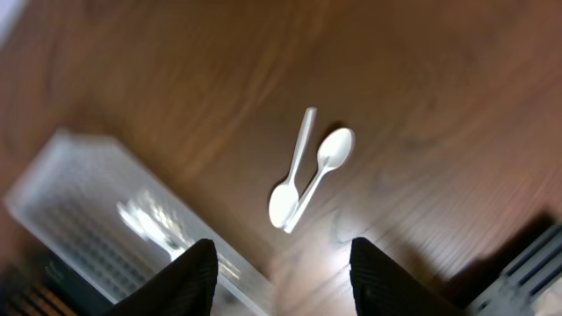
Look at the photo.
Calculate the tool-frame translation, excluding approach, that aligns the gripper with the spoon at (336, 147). The in-plane displacement from the gripper axis to the spoon at (336, 147) amounts to 0.078 meters right and 0.080 meters down.
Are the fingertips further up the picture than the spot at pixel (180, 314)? Yes.
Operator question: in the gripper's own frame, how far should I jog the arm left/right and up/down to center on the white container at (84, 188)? The gripper should go 0.296 meters left and 0.150 meters down.
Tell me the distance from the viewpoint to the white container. Looks like 0.428 meters.
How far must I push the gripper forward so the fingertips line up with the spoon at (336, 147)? Close to 0.288 meters.
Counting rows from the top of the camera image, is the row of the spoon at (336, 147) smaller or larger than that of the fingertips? The row number is smaller for the spoon at (336, 147).
